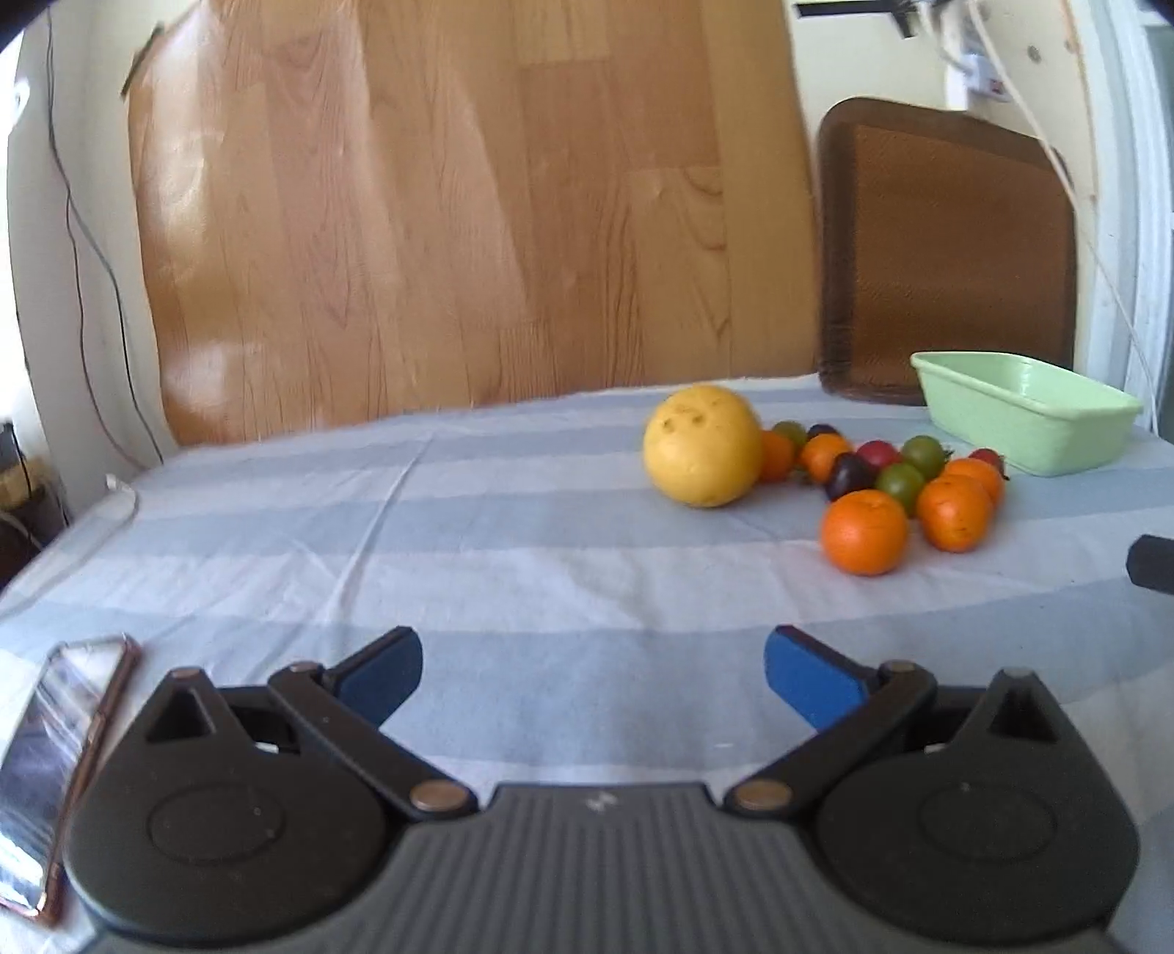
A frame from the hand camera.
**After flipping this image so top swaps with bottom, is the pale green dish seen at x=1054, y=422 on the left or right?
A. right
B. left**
A

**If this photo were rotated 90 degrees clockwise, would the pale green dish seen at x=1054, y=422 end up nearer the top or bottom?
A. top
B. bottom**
B

